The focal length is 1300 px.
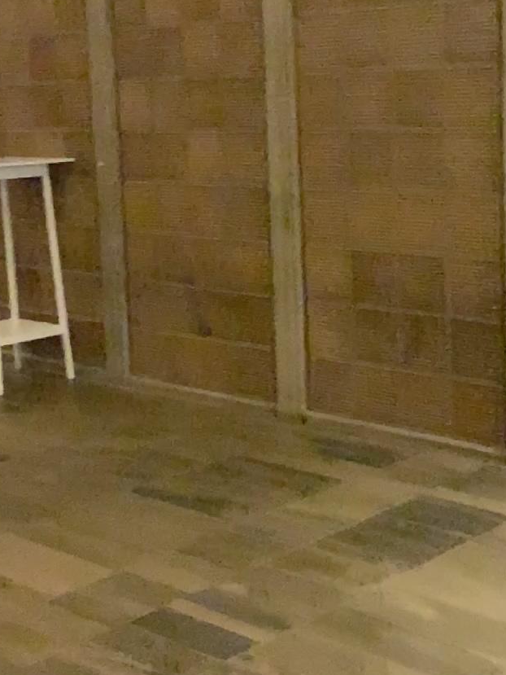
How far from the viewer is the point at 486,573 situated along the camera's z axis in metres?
4.07

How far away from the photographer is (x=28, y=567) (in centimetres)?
421

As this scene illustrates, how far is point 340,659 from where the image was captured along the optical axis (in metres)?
3.53

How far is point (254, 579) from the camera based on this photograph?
4.08m

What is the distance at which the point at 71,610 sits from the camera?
3878 mm
